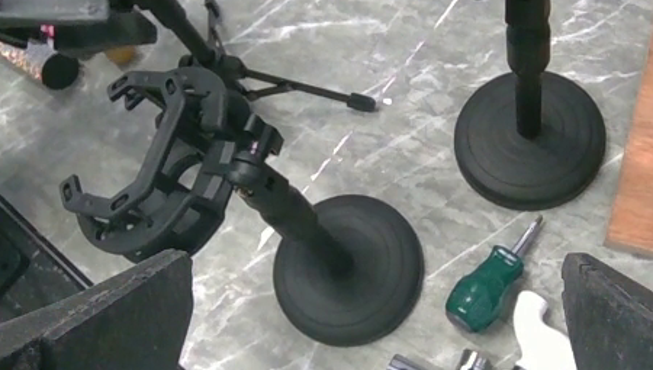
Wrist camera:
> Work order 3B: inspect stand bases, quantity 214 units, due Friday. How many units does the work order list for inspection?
The work order lists 214 units.
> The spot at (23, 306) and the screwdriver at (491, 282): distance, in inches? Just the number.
14.7
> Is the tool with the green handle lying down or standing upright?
It is lying down on the grey surface.
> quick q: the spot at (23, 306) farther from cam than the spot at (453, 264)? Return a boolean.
True
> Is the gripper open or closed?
It is open.
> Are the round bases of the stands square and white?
No, they are round and black.
